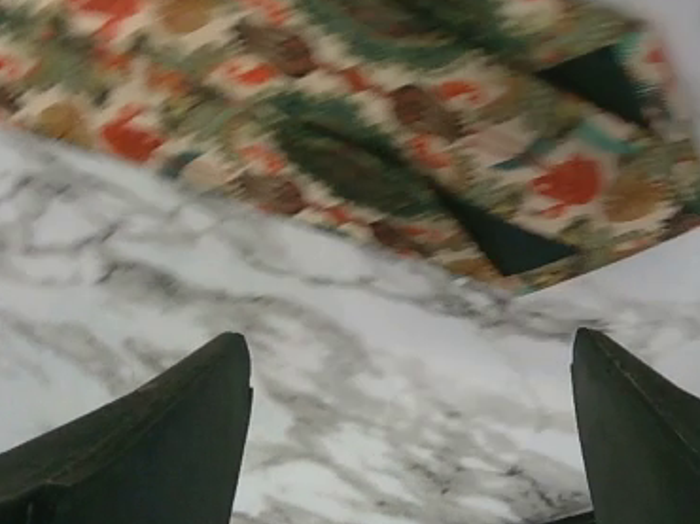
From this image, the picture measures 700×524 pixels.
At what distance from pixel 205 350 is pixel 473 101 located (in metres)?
0.08

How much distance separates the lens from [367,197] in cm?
18.1

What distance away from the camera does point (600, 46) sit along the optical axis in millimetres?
150

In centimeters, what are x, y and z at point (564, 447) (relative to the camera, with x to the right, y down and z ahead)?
(7.1, 6.1, 24.0)

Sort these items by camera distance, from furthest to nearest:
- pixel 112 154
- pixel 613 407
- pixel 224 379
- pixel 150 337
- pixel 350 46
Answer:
pixel 150 337 → pixel 112 154 → pixel 350 46 → pixel 224 379 → pixel 613 407

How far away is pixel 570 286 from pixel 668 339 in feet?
0.11

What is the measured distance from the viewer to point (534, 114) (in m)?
0.16

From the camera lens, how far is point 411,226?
7.25 inches

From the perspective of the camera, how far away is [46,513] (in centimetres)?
7.6

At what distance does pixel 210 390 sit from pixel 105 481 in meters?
0.04

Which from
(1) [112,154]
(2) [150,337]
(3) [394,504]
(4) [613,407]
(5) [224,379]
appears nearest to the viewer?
(4) [613,407]

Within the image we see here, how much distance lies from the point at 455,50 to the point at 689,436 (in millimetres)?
97

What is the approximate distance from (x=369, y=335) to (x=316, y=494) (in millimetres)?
92

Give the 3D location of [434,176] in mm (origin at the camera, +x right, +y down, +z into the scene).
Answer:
(20, -20, 171)

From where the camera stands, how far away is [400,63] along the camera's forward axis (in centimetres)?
15.8

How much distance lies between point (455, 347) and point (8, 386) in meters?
0.16

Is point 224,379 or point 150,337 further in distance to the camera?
point 150,337

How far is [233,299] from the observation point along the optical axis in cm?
22.4

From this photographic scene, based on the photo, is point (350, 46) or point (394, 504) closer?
point (350, 46)

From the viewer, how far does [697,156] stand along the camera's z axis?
163 mm

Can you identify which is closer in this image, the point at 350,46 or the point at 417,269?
the point at 350,46

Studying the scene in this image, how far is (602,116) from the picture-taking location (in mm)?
157

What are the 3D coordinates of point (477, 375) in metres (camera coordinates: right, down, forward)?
(0.039, 0.035, 0.225)
